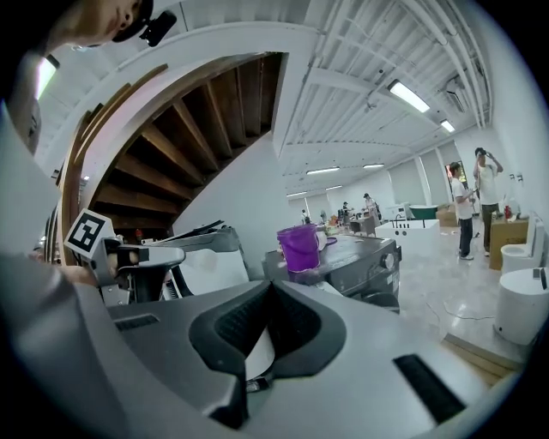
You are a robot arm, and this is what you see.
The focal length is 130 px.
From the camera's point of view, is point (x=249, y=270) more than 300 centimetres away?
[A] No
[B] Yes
A
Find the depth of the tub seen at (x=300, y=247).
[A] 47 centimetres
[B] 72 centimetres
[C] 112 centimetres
A
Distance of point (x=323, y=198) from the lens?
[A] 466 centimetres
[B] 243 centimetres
A
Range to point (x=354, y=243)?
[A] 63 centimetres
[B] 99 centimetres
A
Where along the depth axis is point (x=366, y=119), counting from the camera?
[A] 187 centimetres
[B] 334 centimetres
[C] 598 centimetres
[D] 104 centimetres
A
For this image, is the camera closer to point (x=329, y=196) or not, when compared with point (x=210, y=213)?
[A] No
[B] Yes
A
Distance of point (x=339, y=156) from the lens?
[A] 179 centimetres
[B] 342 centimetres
B
